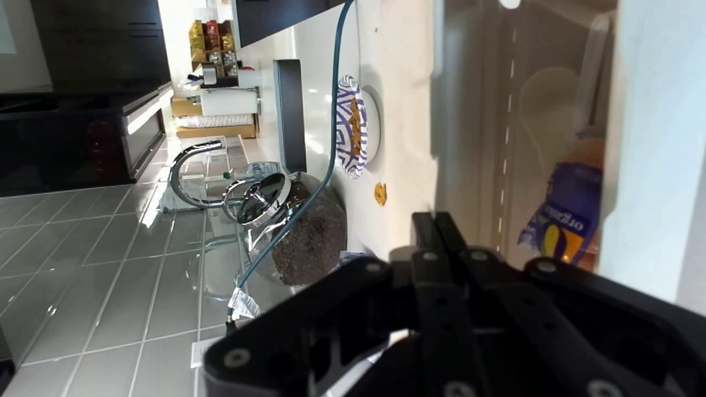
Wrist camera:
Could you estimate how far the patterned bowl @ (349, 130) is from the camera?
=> About 0.66 meters from the camera.
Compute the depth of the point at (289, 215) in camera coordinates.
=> 0.76 meters, roughly.
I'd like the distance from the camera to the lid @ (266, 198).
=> Its depth is about 0.78 meters.
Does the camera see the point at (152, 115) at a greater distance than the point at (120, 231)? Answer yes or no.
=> Yes
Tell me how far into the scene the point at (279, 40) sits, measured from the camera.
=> Around 1.32 meters.
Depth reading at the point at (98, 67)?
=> Close to 3.96 meters.
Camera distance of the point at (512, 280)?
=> The camera is 0.11 meters from the point at (512, 280).
